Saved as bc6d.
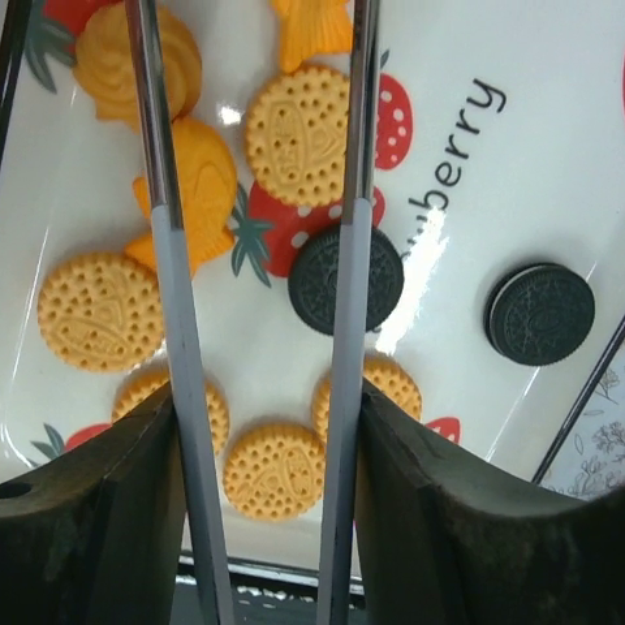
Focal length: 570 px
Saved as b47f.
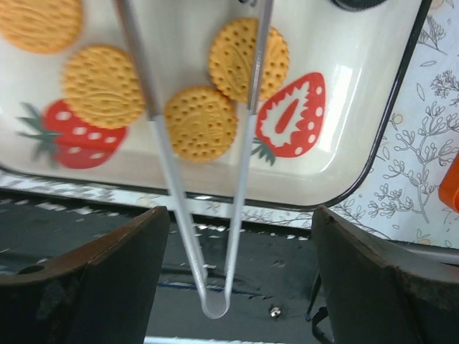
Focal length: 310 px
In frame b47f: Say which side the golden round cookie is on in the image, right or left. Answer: left
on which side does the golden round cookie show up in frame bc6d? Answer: left
